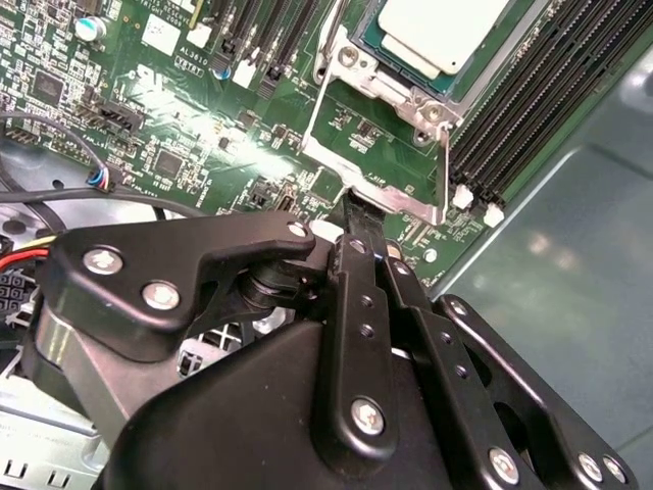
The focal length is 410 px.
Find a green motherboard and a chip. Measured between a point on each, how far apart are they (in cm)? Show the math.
Green motherboard: pixel (207, 143), depth ≈ 19.3 cm
Chip: pixel (46, 87), depth ≈ 17.6 cm
Gap in the image plane ≈ 7.0 cm
Depth gap = 19.3 − 17.6 = 1.7 cm
Straight-line distance = √(gap in the image plane² + depth gap²) = √(7.0² + 1.7²) = 7.2 cm
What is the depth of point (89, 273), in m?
0.066
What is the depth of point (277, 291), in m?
0.115
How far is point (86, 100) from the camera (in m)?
0.179
